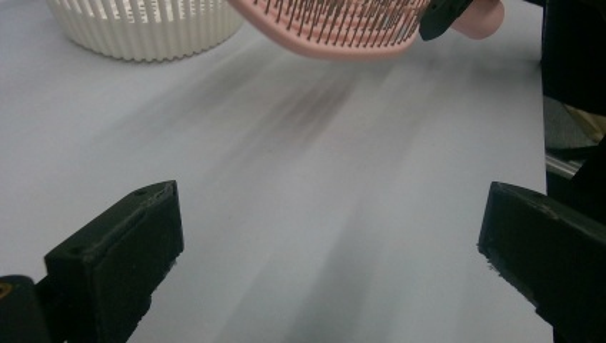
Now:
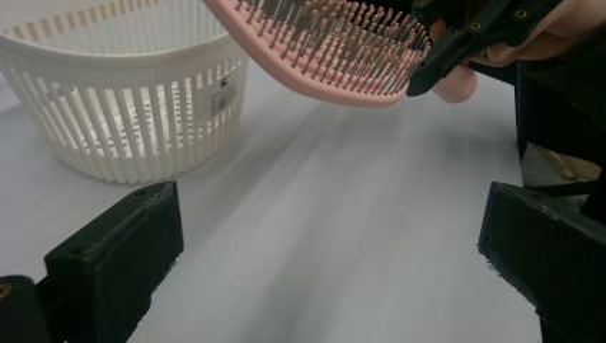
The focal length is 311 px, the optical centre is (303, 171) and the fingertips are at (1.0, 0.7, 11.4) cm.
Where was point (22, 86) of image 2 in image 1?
out of view
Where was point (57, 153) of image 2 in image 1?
[68, 30]
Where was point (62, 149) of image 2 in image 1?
[76, 19]
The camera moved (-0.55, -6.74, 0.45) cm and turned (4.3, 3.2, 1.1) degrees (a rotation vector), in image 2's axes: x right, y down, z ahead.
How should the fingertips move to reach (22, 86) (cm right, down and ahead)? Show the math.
Same point in image 1: out of view, so can't triangulate
Depth ≈ 16.1 cm
Right of the camera ≈ -14.7 cm
Down from the camera ≈ -4.5 cm
Offset = (right, down, depth) - fingertips = (-14.7, -4.5, 16.1) - (1.0, 0.7, 11.4) = (-15.7, -5.2, 4.7) cm
Between the fingers? no
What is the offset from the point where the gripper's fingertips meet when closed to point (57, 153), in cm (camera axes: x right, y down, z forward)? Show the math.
Same point in image 1: (68, 30)
Lens distortion: small
Without the rotation = (68, 30) rotated by (-4.3, -3.2, -1.1) degrees = (45, 56)
Disparity in y = 56 - 153 = -97 px
Pixels from centre = 56 - 171 = -115 px
Depth = (focal length × move down - pixels from centre × move ahead) / disparity = (311 × (-6.74) - (-115) × 0.45) / (-97) = (-2096.14 - (-51.75)) / (-97) = -2044.39 / (-97) = 21.1 cm
Right of the camera = (x - centre x) × depth / focal length = (57 - 303) × 21.1 / 311 = -16.7 cm
Down from the camera = (y - centre y) × depth / focal length = (153 - 171) × 21.1 / 311 = -1.2 cm
Offset = (right, down, depth) - fingertips = (-16.7, -1.2, 21.1) - (1.0, 0.7, 11.4) = (-17.7, -1.9, 9.7) cm
Between the fingers? no
